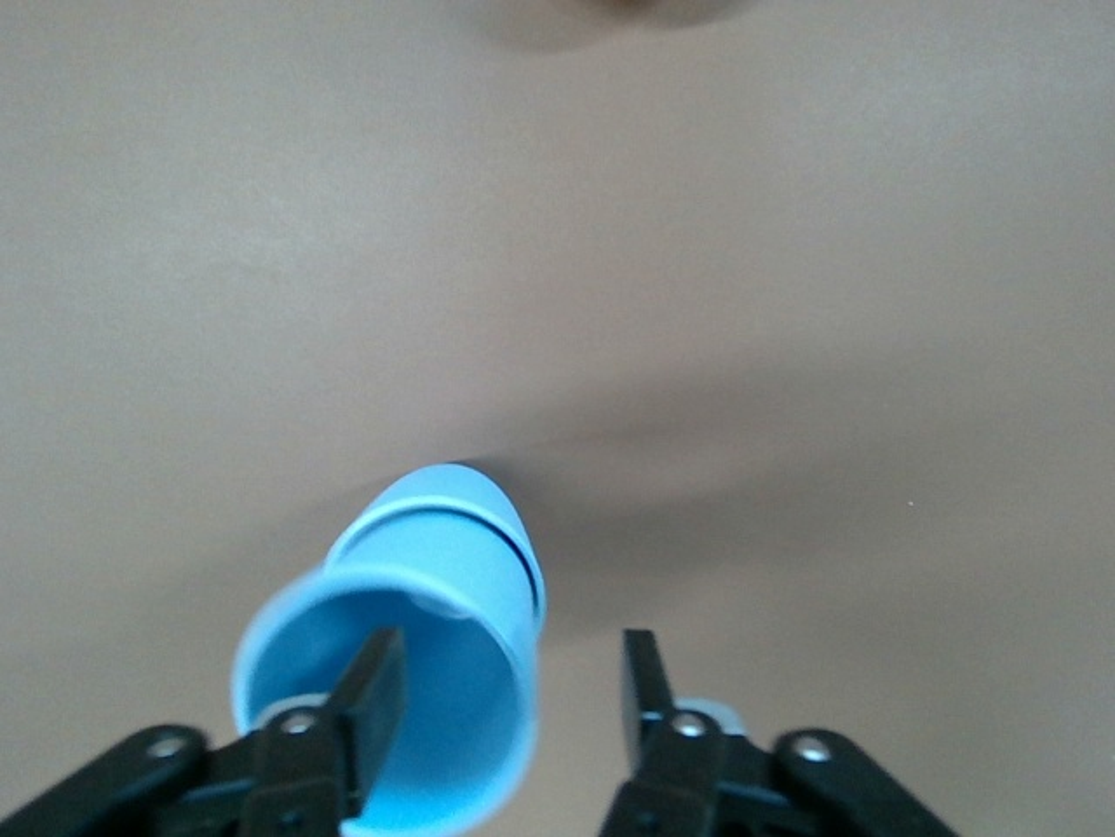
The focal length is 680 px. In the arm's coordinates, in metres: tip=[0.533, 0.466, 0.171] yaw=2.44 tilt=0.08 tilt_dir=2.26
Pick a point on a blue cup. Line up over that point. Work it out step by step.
Blue cup: at (436, 562)
Spot straight below the gripper: (516, 637)
Gap right in the picture ≈ -0.022 m
Gap up in the picture ≈ 0.018 m
Picture right, in the arm's axes = (cos(yaw), sin(yaw)) = (cos(2.44), sin(2.44)) = (-0.764, 0.645)
Picture up, in the arm's axes = (-sin(yaw), cos(yaw)) = (-0.645, -0.764)
Move = gap right × picture right + gap up × picture up = -0.022 × (-0.764, 0.645) + 0.018 × (-0.645, -0.764) = (0.005, -0.028) m
Target = tip + move = (0.533, 0.466) + (0.005, -0.028) = (0.538, 0.438) m
Length of the move = √(0.005² + (-0.028)²) = 0.028 m
Lined up before the move (within 0.02 m)? 0.028 ≥ 0.02, so no
